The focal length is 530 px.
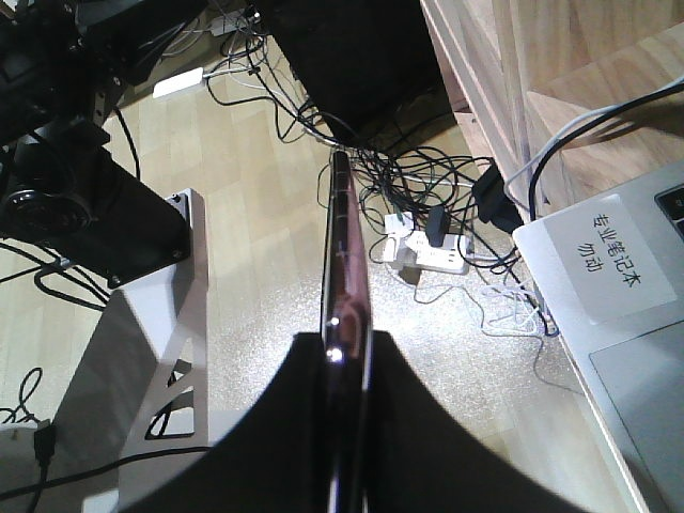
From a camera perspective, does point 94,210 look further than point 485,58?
No

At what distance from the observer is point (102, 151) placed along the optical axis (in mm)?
403

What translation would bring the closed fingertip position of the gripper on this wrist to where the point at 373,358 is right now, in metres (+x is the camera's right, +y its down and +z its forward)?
(0.006, -0.008, -0.020)

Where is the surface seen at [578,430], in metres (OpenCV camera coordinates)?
(0.455, 0.367, 1.031)

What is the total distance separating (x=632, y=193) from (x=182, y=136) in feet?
6.026

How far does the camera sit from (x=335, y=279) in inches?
4.28

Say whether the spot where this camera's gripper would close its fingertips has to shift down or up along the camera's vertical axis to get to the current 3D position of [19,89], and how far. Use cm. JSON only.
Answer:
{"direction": "up", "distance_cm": 11.7}

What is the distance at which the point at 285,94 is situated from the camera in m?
1.850

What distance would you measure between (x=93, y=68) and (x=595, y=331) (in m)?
0.350

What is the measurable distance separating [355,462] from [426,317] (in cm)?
118.6

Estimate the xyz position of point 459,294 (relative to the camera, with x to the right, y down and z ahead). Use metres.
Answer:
(0.274, 0.127, 1.248)

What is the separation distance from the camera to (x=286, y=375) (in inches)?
3.72

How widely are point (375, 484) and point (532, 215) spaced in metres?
0.451

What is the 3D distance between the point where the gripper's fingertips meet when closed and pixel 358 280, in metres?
0.026

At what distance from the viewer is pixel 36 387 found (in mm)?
1608

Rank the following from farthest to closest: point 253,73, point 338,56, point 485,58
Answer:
point 253,73 → point 338,56 → point 485,58

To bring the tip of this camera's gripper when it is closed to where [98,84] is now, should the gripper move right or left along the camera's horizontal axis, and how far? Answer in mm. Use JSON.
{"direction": "left", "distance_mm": 156}

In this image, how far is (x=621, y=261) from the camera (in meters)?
0.334

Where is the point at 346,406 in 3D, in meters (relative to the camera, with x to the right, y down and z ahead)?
(0.001, 0.028, 0.089)

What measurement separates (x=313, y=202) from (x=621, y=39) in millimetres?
1198

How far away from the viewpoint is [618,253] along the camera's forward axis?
33.7cm

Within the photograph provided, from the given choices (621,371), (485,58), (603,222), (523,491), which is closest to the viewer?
(523,491)

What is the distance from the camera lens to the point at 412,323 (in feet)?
4.123

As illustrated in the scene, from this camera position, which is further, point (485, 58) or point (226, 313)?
point (226, 313)

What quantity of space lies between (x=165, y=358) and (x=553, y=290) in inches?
13.01

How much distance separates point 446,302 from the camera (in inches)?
49.19

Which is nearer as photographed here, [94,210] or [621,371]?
[621,371]
